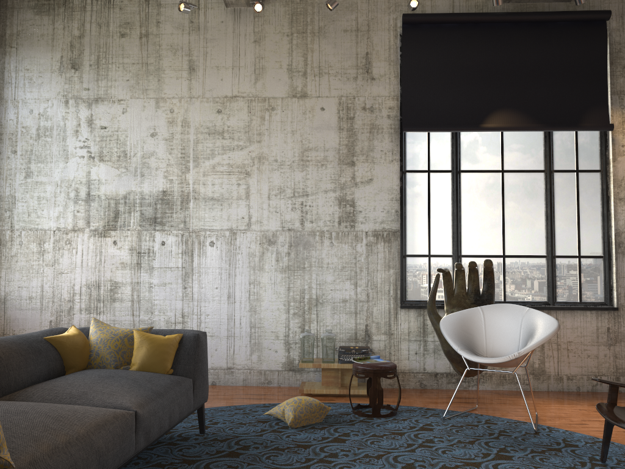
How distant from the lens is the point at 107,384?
3253 mm

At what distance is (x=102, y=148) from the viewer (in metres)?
6.73

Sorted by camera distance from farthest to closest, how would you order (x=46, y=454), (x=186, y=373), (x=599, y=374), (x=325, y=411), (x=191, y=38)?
(x=191, y=38)
(x=599, y=374)
(x=325, y=411)
(x=186, y=373)
(x=46, y=454)

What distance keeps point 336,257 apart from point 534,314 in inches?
93.4

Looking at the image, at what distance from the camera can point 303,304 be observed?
6.48m

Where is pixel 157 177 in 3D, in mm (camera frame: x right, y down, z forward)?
(-1915, -919, 6670)

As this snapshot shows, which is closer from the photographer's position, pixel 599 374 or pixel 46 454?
pixel 46 454

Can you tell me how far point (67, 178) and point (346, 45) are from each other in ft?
12.6

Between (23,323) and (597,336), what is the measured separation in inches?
270

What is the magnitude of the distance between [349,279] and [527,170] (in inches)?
100

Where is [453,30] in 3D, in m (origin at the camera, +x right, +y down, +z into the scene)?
(1.71, -2.70, 6.59)

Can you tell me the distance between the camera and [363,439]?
13.7 feet

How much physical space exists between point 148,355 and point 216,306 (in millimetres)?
2693

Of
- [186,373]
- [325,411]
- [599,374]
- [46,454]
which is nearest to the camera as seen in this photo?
[46,454]

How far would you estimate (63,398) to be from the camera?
3.02m

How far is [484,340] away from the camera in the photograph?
521 cm

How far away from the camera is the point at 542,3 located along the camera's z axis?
6.59 m

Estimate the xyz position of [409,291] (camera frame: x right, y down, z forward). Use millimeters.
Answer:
(1176, 479, 6538)

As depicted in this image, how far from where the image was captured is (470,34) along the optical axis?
21.6 feet

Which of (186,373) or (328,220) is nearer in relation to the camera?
(186,373)

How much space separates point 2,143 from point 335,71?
14.0 feet

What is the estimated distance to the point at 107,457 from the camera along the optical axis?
8.32 ft
